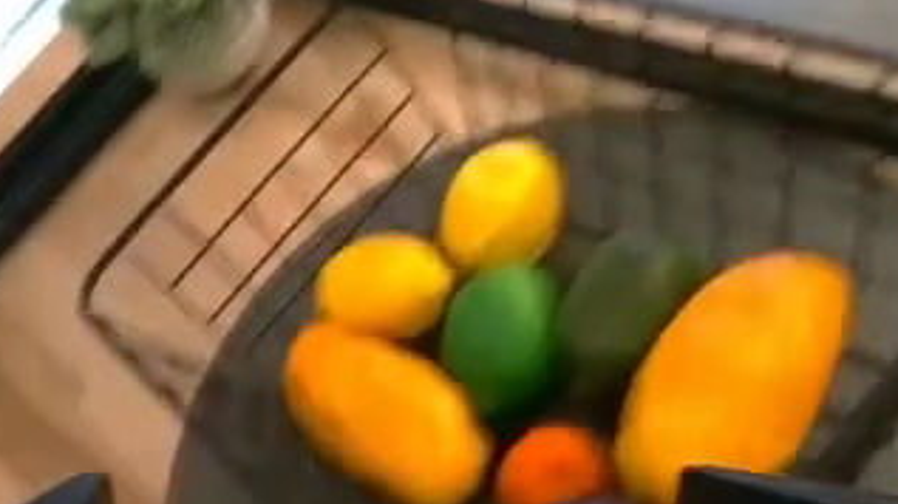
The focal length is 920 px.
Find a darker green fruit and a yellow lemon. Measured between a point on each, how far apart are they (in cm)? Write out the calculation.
Darker green fruit: pixel (502, 307), depth ≈ 38.9 cm
Yellow lemon: pixel (502, 205), depth ≈ 41.7 cm
Gap in the image plane ≈ 4.8 cm
Depth gap = 41.7 - 38.9 = 2.8 cm
Straight-line distance = sqrt(gap in the image plane^2 + depth gap^2) = sqrt(4.8^2 + 2.8^2) = 5.6 cm
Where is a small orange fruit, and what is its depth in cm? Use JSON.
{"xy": [559, 460], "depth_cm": 35.5}
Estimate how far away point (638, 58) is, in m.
0.48
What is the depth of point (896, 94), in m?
0.39
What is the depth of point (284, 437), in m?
0.47
